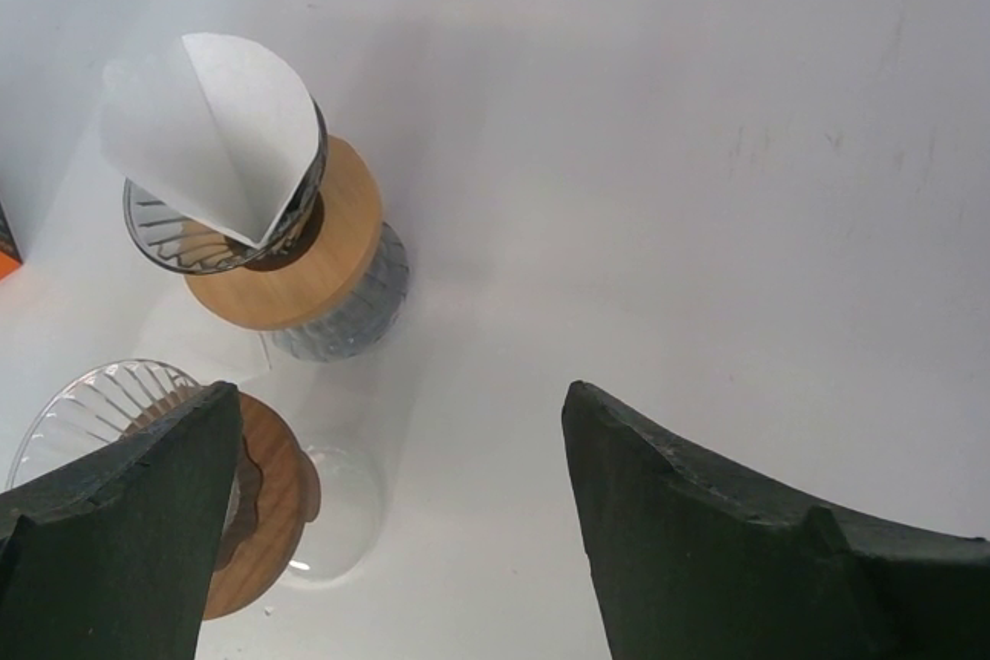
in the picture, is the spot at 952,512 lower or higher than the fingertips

Lower.

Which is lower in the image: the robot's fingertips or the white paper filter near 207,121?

The robot's fingertips.

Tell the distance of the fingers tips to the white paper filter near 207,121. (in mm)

About 242 mm.

